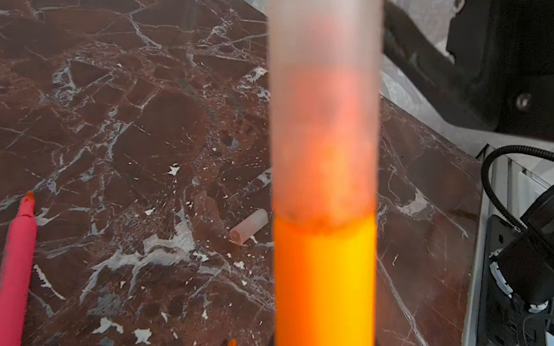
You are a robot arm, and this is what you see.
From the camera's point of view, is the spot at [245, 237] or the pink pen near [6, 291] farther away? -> spot at [245, 237]
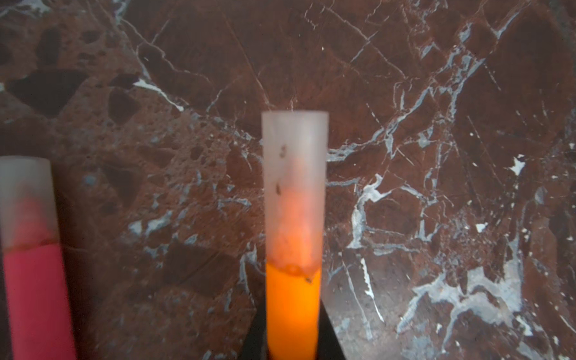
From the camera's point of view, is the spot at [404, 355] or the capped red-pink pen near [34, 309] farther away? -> spot at [404, 355]
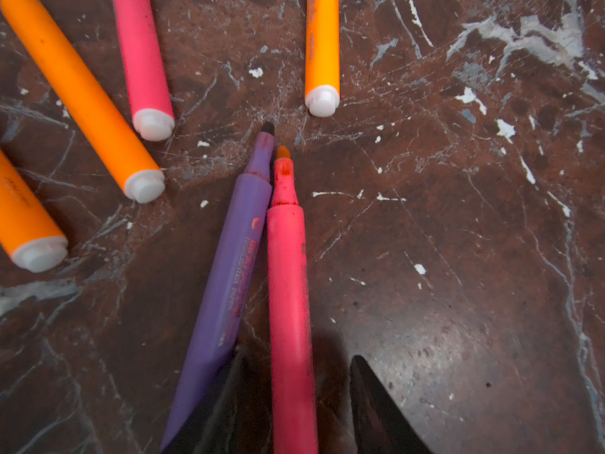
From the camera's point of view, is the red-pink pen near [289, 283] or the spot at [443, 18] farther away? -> spot at [443, 18]
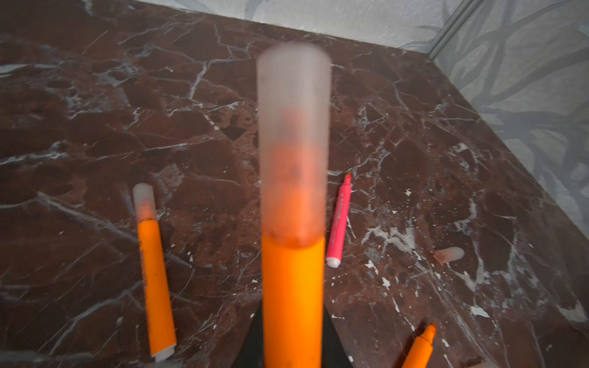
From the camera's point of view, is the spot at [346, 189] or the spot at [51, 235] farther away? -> spot at [346, 189]
